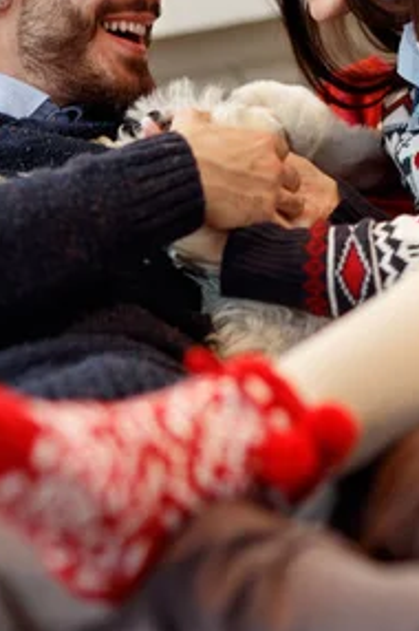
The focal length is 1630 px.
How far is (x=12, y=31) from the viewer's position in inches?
80.1

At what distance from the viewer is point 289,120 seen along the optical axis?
1.82 metres

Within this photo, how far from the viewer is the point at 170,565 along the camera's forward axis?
0.99 meters

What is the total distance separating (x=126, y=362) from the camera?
131cm

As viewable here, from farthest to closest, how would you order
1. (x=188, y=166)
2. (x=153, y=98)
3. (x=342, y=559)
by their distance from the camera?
(x=153, y=98), (x=188, y=166), (x=342, y=559)

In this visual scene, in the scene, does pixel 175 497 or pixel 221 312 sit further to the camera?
pixel 221 312

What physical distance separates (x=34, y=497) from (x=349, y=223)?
90 centimetres

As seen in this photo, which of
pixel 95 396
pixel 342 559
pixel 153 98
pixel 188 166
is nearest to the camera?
pixel 342 559

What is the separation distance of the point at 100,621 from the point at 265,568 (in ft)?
0.41

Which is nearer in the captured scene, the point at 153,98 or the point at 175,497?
the point at 175,497

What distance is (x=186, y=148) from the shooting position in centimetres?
152

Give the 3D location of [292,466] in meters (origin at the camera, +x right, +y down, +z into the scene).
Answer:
(0.05, 0.09, 1.01)

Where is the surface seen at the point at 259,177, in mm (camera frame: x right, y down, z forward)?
(49, -136, 1605)

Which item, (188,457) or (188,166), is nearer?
(188,457)

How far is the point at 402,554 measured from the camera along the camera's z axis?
1.10 m

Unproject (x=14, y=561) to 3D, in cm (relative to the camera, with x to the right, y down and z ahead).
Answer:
(-13, 16, 110)

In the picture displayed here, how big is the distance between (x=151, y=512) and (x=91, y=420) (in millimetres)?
65

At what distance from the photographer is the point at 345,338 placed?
3.74 ft

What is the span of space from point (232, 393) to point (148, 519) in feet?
0.34

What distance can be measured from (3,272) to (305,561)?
51 centimetres

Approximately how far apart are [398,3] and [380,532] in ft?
3.06

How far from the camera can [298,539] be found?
99 centimetres

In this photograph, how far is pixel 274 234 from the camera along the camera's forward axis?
1.60 m
